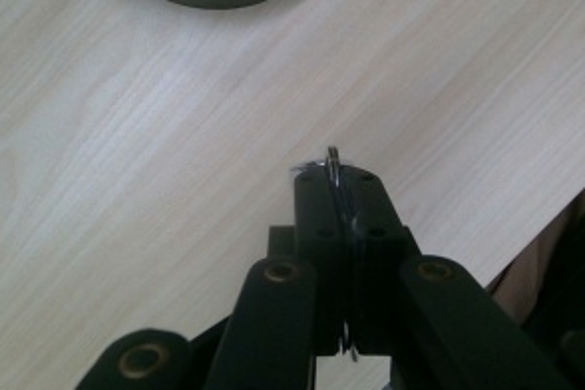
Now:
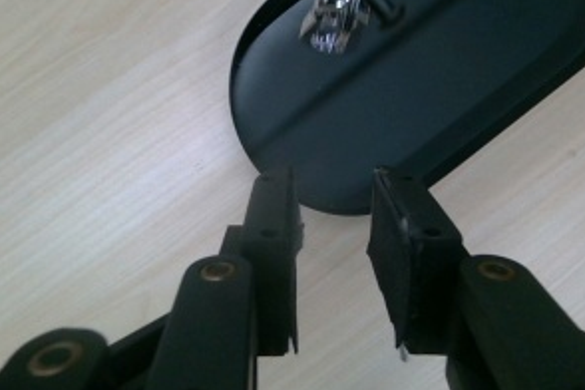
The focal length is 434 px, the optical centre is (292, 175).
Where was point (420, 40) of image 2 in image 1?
out of view
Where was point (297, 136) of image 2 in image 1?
out of view
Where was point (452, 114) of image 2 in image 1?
out of view
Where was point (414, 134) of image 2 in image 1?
out of view
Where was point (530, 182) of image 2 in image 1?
out of view
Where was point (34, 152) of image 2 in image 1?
out of view
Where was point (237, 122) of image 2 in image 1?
out of view
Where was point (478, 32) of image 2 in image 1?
out of view
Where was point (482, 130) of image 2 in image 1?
out of view
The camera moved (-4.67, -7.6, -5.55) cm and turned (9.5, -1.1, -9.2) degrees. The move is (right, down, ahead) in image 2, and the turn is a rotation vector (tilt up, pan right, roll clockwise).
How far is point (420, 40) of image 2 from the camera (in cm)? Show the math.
Same point in image 1: out of view, so can't triangulate
Depth by eye: about 29.3 cm
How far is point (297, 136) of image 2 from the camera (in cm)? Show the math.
Same point in image 1: out of view, so can't triangulate
Depth by eye: about 28.8 cm
